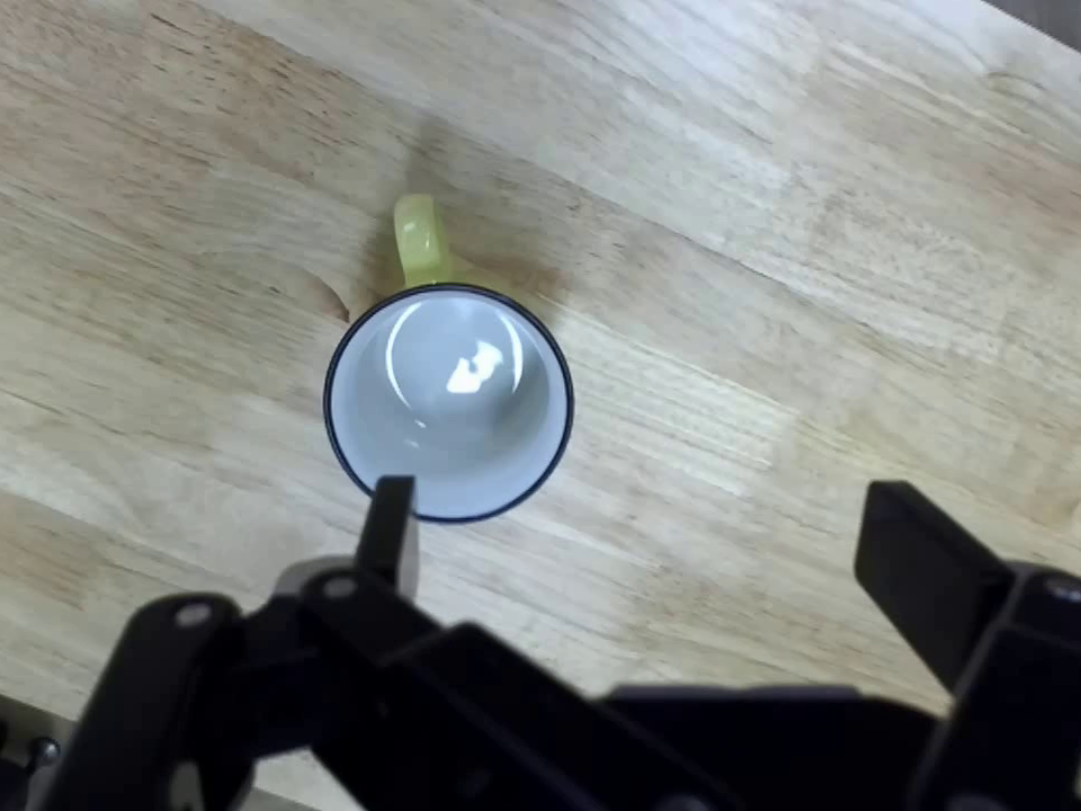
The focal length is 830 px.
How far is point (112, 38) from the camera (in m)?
0.357
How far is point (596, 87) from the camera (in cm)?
36.2
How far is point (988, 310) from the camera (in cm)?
39.0
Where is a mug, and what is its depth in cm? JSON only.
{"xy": [450, 395], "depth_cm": 39.2}
